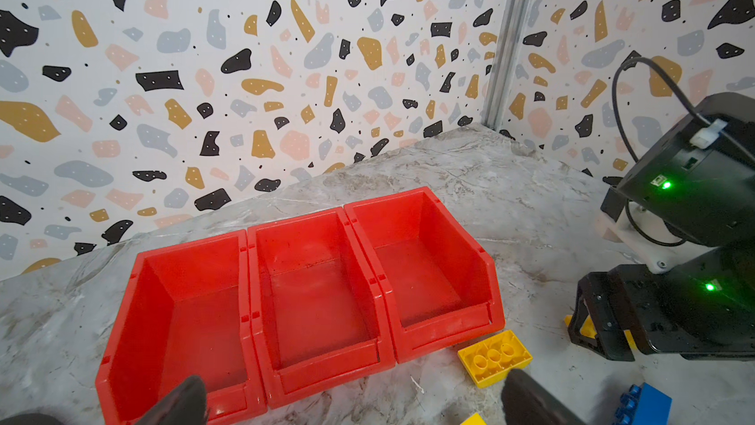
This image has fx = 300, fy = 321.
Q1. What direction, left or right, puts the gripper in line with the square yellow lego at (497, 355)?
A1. The answer is right.

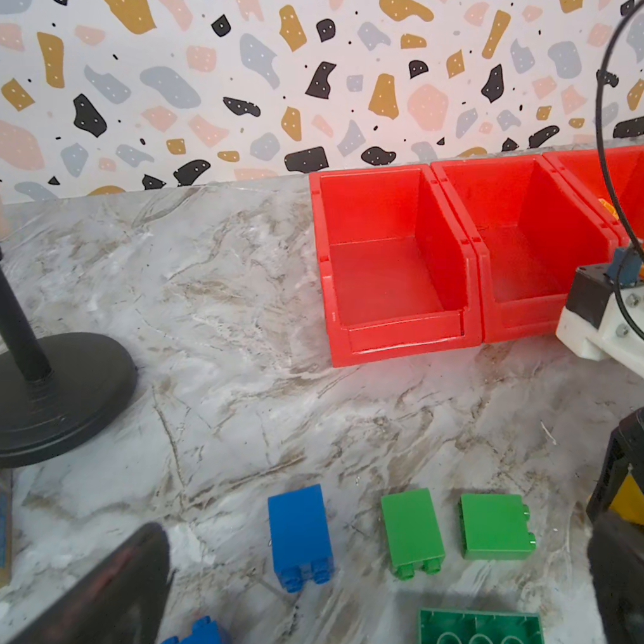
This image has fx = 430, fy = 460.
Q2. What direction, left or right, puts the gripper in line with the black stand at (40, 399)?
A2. The answer is left.

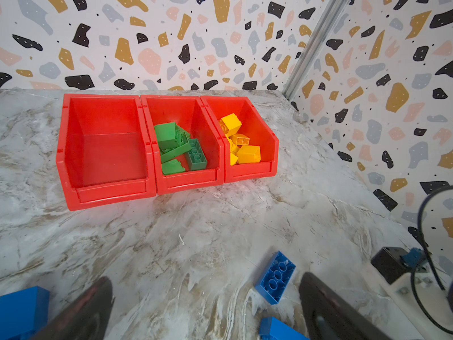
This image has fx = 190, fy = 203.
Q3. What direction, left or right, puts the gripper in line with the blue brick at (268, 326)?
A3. The answer is right.

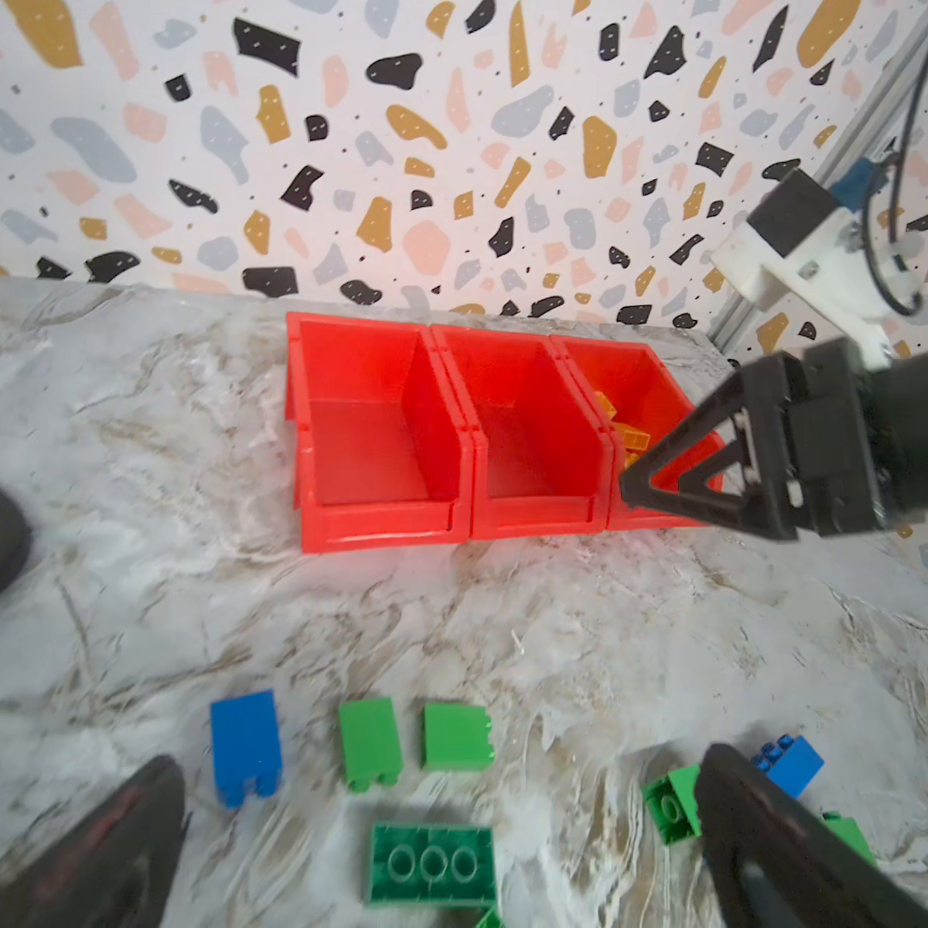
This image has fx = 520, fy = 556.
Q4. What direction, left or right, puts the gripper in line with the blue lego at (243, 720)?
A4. The answer is left.

